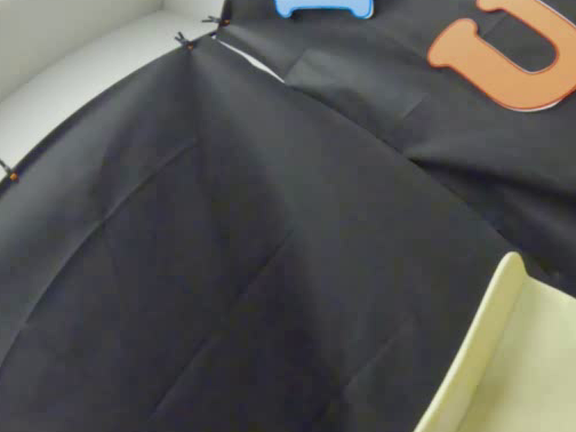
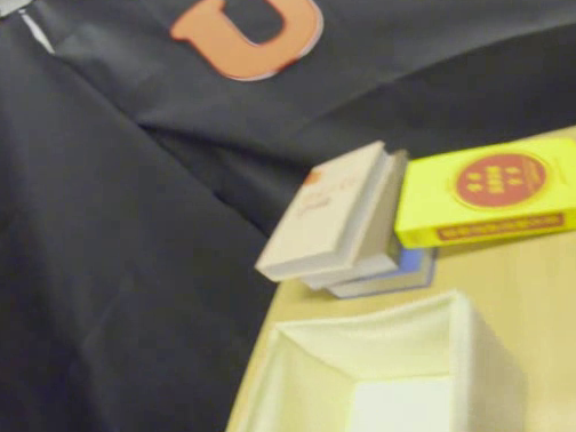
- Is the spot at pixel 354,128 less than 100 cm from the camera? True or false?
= True
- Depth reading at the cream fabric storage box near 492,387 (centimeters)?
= 18.3
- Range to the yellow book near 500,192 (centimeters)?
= 40.9
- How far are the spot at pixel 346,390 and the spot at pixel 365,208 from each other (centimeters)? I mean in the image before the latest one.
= 51.8
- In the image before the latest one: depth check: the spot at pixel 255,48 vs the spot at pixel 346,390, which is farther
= spot at pixel 255,48
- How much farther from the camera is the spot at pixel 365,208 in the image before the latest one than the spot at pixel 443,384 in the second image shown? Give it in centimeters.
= 61.9
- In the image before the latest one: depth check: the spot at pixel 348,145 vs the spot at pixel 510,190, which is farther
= spot at pixel 348,145
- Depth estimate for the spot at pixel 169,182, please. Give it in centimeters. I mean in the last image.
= 101.9
